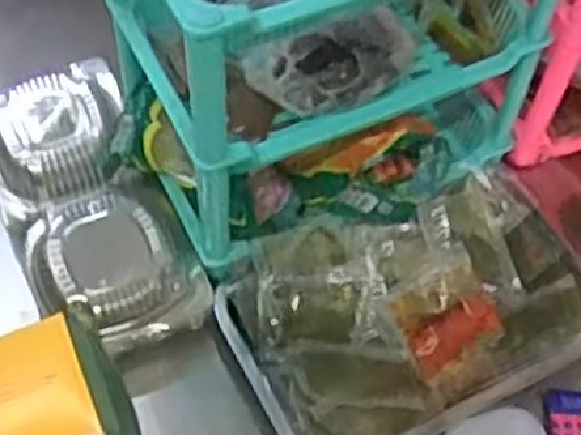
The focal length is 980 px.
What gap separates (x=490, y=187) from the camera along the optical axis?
86.8cm

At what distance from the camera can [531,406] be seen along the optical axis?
80.2 centimetres

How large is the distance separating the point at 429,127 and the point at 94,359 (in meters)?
0.37

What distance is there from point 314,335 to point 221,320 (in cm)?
7.6

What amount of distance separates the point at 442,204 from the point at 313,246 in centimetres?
12.3

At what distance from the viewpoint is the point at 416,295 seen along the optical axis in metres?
0.82

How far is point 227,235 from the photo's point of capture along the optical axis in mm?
793

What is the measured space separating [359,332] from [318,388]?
0.06 m

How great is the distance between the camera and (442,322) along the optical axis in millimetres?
816

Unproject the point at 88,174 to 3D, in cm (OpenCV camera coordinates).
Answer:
(-16.8, -3.6, 82.2)

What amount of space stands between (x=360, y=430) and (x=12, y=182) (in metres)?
0.36

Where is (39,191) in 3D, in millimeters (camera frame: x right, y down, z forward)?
(-211, -22, 831)

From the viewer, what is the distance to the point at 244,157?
2.292ft

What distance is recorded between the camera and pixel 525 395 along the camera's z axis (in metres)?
0.80

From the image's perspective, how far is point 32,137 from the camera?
32.07 inches

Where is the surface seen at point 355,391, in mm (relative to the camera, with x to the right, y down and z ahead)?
(52, 139, 790)

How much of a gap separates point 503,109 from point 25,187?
16.58 inches

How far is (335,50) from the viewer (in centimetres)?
76.6
